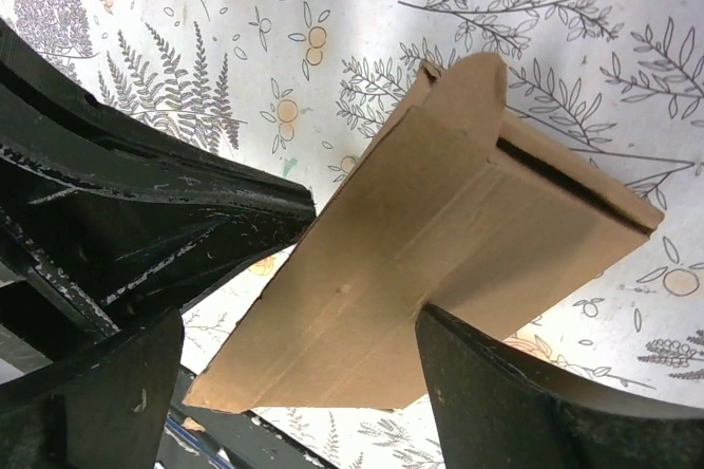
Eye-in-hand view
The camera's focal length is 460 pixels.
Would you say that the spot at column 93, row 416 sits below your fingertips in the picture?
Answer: yes
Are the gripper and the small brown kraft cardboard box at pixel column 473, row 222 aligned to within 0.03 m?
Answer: no
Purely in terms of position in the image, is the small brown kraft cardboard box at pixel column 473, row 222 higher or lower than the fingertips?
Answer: higher
